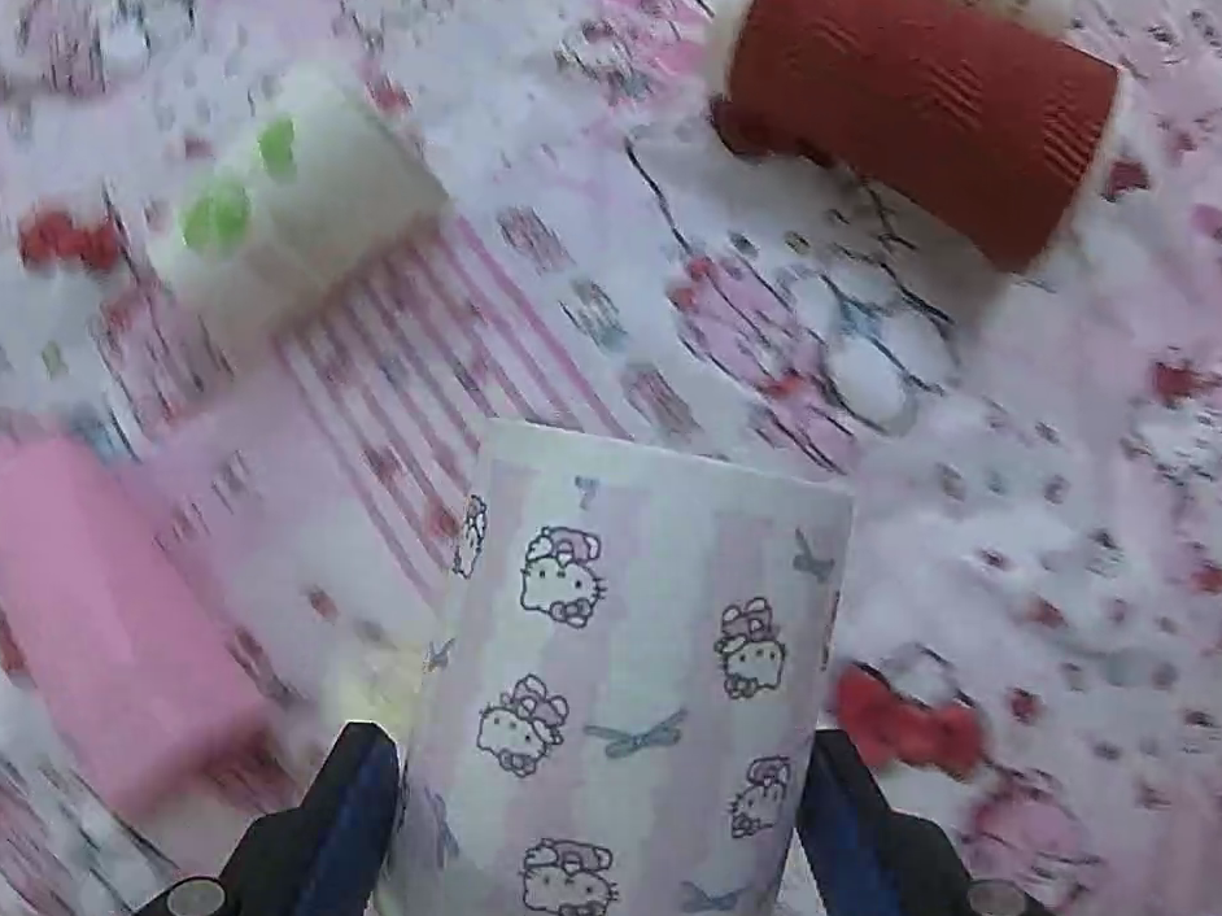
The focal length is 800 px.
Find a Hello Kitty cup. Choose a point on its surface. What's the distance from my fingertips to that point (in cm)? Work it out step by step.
Where the fingertips would meet: at (589, 747), depth ~ 13.1 cm
Hello Kitty cup: at (628, 733), depth ~ 8.8 cm
Ahead = object depth - fingertip depth = 8.8 - 13.1 = -4.3 cm
Right of the fingertips ~ 0.4 cm
Down from the fingertips ~ -1.3 cm
Total distance = sqrt(ahead**2 + right**2 + down**2) = sqrt((-4.3)**2 + 0.4**2 + (-1.3)**2) = 4.5 cm
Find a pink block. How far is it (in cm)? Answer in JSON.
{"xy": [109, 629], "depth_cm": 20.1}
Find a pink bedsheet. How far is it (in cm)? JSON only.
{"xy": [1173, 616], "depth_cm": 23.3}
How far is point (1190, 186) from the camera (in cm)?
23.7
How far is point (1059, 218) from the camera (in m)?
0.194
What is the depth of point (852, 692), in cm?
24.2
